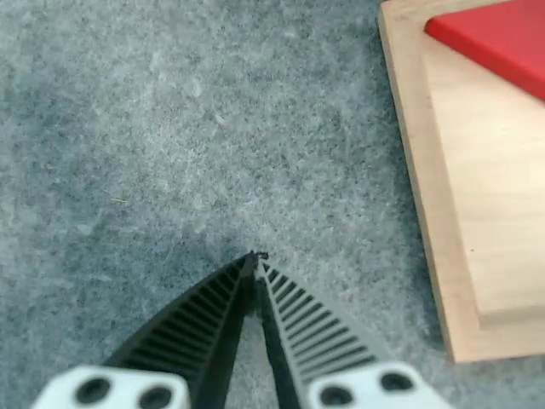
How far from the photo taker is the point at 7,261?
0.15 metres

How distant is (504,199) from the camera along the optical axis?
0.410 feet

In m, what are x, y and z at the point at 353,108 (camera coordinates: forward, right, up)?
(0.137, 0.029, 0.034)

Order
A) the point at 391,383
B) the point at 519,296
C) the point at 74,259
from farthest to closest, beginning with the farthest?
the point at 74,259 → the point at 519,296 → the point at 391,383

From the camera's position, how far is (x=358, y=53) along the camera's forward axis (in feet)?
0.45

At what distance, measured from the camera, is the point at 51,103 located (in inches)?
5.96

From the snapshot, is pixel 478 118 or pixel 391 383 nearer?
pixel 391 383

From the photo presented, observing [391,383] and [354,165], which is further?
[354,165]

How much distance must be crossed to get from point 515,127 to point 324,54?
6.9cm

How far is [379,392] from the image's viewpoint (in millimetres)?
65

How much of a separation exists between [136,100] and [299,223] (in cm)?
7.8

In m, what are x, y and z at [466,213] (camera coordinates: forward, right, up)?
(0.126, 0.063, -0.003)

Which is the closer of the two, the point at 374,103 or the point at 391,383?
the point at 391,383

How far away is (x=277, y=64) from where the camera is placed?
5.58 inches

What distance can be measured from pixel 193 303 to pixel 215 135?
6.6 cm

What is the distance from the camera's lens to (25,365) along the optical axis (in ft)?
0.46

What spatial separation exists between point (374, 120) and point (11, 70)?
145mm

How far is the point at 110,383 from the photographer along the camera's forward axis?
0.07 metres

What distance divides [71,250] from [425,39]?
0.483ft

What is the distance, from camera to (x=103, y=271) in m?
0.14

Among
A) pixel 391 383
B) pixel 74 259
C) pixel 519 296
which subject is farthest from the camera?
pixel 74 259

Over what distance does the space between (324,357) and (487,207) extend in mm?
81

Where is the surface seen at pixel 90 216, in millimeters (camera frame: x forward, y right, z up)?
(144, -68, -4)
